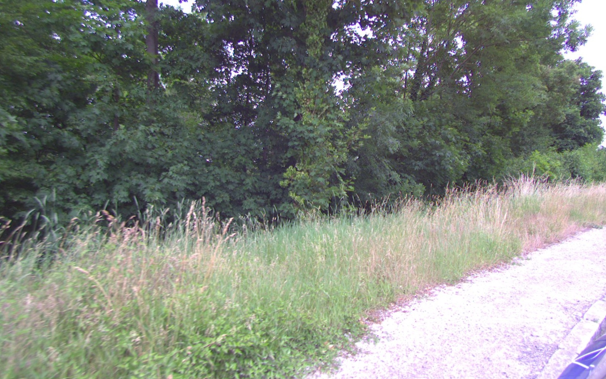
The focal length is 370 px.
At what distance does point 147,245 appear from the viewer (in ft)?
34.5

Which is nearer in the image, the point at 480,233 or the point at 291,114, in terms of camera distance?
the point at 480,233

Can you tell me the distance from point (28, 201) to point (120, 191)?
1.57m

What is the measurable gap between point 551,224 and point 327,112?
551cm

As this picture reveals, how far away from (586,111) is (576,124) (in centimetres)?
399

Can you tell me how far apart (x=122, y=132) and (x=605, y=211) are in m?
13.7

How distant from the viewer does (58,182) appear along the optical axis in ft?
25.1

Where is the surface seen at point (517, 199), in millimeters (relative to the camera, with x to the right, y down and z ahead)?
(5746, 253, 10325)

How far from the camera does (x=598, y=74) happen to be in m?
29.6

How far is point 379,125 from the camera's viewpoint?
34.2ft

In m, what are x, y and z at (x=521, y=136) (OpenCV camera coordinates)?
(13.65, -3.22, 23.91)

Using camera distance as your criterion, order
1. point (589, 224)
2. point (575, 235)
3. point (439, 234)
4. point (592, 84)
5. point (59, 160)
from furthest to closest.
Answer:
point (592, 84) → point (589, 224) → point (575, 235) → point (59, 160) → point (439, 234)

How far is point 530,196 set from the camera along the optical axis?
35.5 feet

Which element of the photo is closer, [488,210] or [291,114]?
[291,114]

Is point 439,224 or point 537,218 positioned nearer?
point 439,224

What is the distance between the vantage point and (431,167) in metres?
14.3

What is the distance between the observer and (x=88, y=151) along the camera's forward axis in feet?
24.9

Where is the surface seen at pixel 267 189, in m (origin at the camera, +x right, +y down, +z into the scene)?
(-1.09, 0.01, 11.18)

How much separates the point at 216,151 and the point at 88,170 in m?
3.54

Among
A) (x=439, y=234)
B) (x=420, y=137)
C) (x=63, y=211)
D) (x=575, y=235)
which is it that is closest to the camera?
(x=439, y=234)

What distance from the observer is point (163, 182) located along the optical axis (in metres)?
7.51

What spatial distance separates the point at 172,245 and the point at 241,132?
14.1ft

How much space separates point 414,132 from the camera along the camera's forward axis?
41.5 ft
